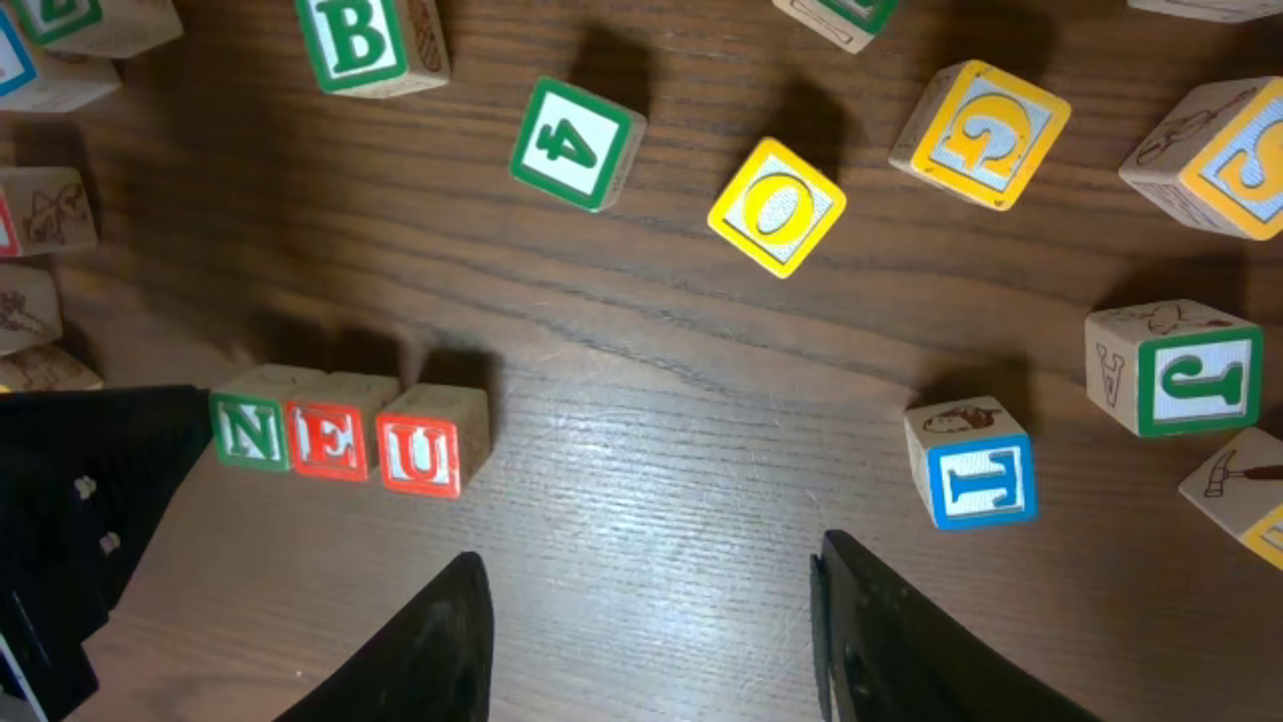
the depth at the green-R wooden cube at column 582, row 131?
about 7.3 inches

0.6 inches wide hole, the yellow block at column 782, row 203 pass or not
no

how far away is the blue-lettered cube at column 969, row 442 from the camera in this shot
about 7.7 inches

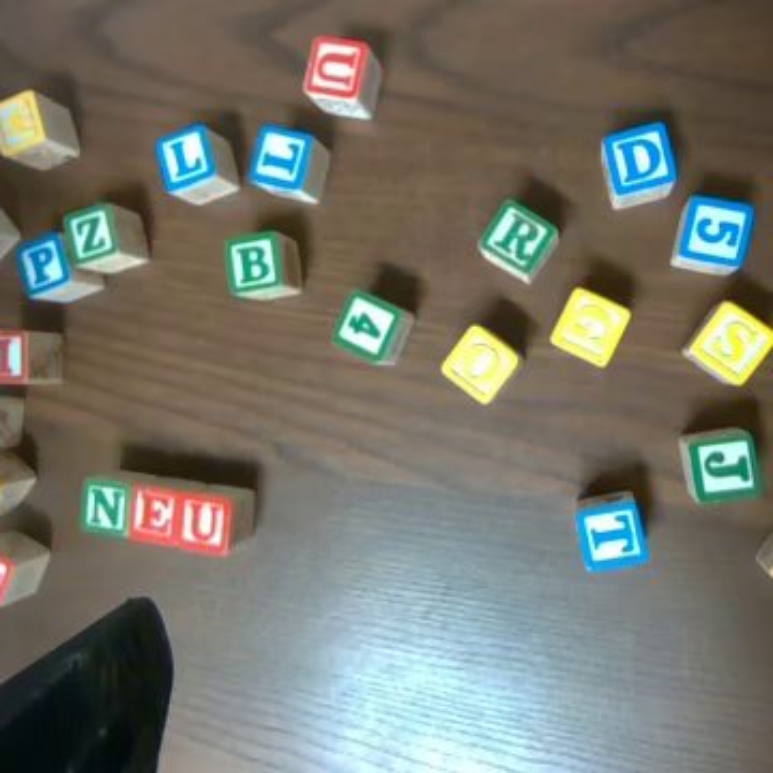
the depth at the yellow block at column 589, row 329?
about 13.4 inches

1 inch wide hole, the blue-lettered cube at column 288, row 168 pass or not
no

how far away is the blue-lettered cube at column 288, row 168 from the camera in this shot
about 14.4 inches

